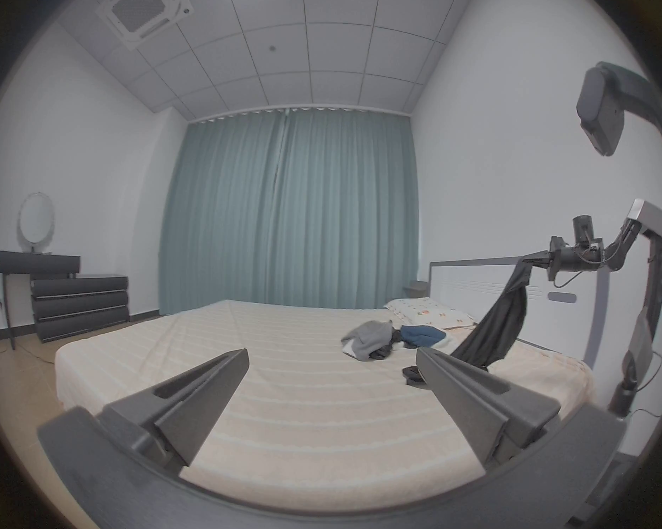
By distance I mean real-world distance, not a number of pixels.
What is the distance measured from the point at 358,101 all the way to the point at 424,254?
2.12m

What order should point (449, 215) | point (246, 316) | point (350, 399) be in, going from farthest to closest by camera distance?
point (449, 215) > point (246, 316) > point (350, 399)

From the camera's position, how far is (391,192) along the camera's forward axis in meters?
1.98

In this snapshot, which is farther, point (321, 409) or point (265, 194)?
point (265, 194)

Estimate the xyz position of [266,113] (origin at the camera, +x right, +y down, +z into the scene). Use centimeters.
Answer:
(-88.2, -208.9, 198.7)

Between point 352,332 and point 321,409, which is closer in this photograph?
point 321,409

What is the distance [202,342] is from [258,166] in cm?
201.6

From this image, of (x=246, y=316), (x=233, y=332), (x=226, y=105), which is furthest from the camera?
(x=226, y=105)

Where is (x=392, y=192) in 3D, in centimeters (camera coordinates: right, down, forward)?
(71.1, -83.7, 197.9)

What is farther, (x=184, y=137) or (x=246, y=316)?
(x=184, y=137)

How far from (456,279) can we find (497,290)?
41.5cm

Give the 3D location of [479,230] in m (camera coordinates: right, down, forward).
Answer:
(1.012, -0.228, 1.030)

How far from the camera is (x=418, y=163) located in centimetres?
192.9

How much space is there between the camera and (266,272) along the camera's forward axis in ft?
6.26

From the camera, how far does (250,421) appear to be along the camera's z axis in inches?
12.52

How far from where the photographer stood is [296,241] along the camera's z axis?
193.3cm

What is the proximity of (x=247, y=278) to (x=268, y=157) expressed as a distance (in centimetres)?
146.4

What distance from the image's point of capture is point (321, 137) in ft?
6.49

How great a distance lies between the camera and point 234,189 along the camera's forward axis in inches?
76.34

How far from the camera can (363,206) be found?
1.96 metres

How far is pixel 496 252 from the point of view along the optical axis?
87.1cm

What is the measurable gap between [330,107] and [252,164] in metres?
1.31

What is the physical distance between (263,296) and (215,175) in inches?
65.10
